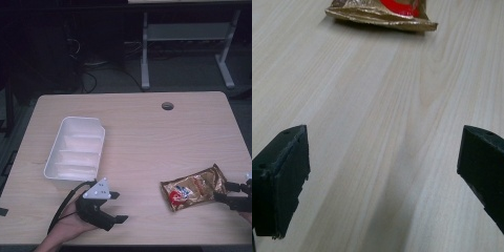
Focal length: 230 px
<question>What distance separates the point at (330,140) from the camera?
Options: 9 centimeters | 15 centimeters</question>
<answer>15 centimeters</answer>
<question>The packet at (380,11) — depth?
Options: 10 centimeters | 19 centimeters</question>
<answer>19 centimeters</answer>
<question>How much distance separates the camera from the point at (429,233)?
Options: 27 centimeters | 13 centimeters</question>
<answer>13 centimeters</answer>
<question>Checking: how far is the point at (483,135) from the point at (330,140)?
Options: 19 centimeters | 9 centimeters</question>
<answer>9 centimeters</answer>
<question>What's the camera's distance to the point at (275,174)?
Options: 13 centimeters | 6 centimeters</question>
<answer>6 centimeters</answer>
<question>Which is closer to where the photo was taken from, the point at (400,26) or the point at (464,189)?
Options: the point at (464,189) | the point at (400,26)</question>
<answer>the point at (464,189)</answer>
<question>The packet at (380,11) is how far from the point at (309,193)?
Options: 9 centimeters | 16 centimeters | 3 centimeters | 5 centimeters</question>
<answer>16 centimeters</answer>
<question>Do you think the point at (483,135) or the point at (309,193) is closer to the camera?
Options: the point at (483,135) | the point at (309,193)</question>
<answer>the point at (483,135)</answer>
